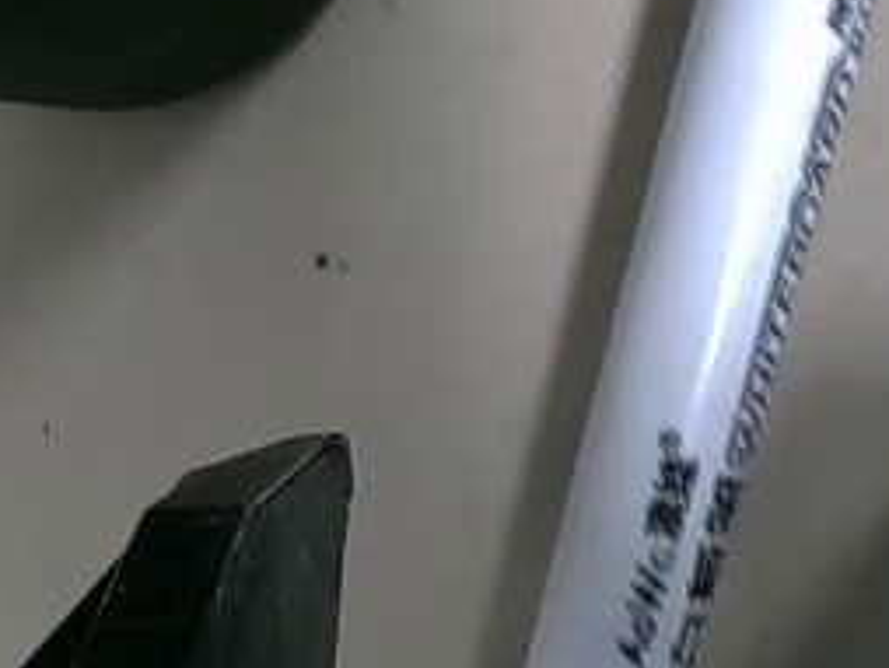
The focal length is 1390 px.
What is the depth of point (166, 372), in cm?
13.2
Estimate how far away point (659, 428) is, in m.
0.105
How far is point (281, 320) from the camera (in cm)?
12.8
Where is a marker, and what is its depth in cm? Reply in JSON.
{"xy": [750, 218], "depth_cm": 10.4}
